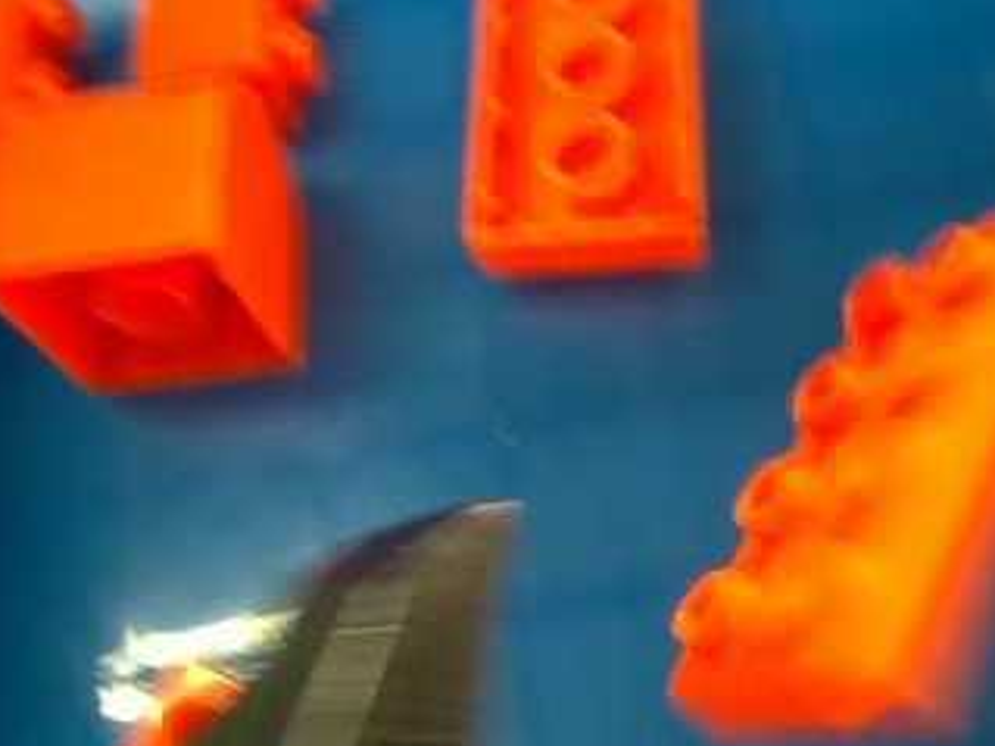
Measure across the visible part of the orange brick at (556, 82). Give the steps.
Physical span: about 3.3 cm
Opposite edges: (475, 86), (700, 77)
Apparent span = sqrt((700 - 475)^2 + (86 - 77)^2) = 225 px
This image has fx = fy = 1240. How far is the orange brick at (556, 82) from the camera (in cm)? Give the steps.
Depth = focal length * physical span / apparent span = 1240 * 3.3 / 225 = 18.2 cm
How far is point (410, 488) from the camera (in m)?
0.171
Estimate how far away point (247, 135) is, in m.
0.168
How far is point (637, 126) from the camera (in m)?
0.179
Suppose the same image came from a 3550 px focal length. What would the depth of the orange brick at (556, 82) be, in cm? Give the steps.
Depth = focal length * physical span / apparent span = 3550 * 3.3 / 225 = 52.1 cm
